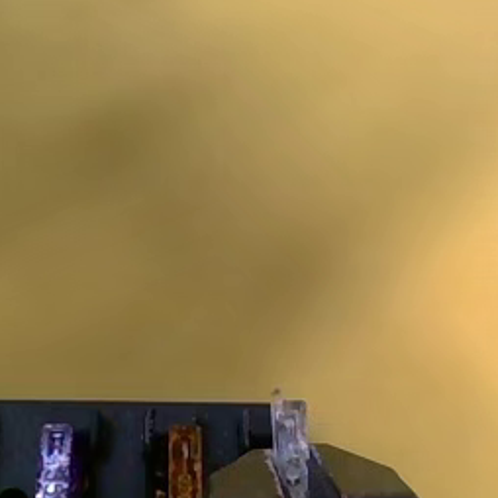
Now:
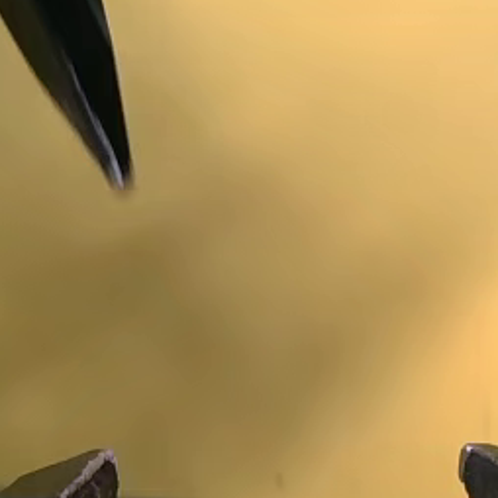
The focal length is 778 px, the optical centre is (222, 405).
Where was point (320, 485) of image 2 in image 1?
[320, 391]
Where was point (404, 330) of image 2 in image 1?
[417, 218]
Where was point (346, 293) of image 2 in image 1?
[349, 176]
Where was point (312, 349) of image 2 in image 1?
[310, 239]
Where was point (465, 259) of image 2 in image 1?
[486, 140]
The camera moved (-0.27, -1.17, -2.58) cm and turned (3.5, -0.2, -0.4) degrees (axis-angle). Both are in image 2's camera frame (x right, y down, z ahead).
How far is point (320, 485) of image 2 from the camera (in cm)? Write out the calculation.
Same point in image 1: (320, 391)
Lens distortion: small
With the camera's turn undone = (320, 391) rotated by (-3.5, 0.2, 0.4) degrees = (323, 439)
Disparity in y = 439 - 485 = -46 px
Pixels from centre = 439 - 405 = 34 px
Depth = (focal length * move down - pixels from centre * move ahead) / disparity = (778 * (-1.17) - 34 * (-2.58)) / (-46) = (-910.26 - (-87.72)) / (-46) = -822.54 / (-46) = 17.9 cm
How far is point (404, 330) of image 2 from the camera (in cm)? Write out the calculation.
Same point in image 1: (417, 218)
Lens distortion: small
With the camera's turn undone = (417, 218) rotated by (-3.5, 0.2, 0.4) degrees = (419, 269)
Disparity in y = 269 - 330 = -61 px
Pixels from centre = 269 - 405 = -136 px
Depth = (focal length * move down - pixels from centre * move ahead) / disparity = (778 * (-1.17) - (-136) * (-2.58)) / (-61) = (-910.26 - 350.88) / (-61) = -1261.14 / (-61) = 20.7 cm
